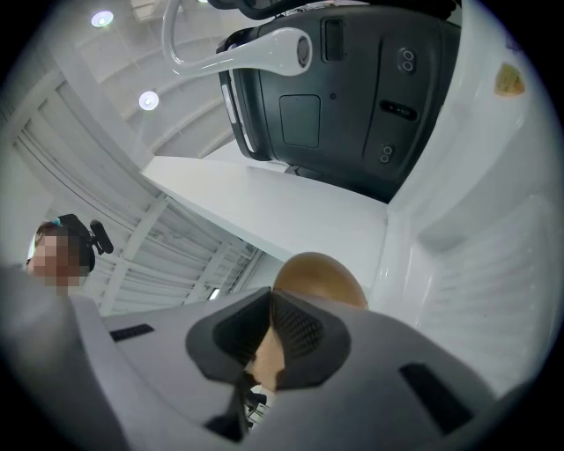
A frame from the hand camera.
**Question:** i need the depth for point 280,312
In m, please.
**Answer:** 0.096 m

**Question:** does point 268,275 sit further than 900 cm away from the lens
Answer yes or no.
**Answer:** No

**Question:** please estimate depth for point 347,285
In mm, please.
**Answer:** 129 mm

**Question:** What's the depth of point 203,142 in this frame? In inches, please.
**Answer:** 167.8 in

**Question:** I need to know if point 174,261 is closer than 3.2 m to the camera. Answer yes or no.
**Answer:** Yes

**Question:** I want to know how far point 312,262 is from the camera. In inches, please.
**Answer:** 5.3 in

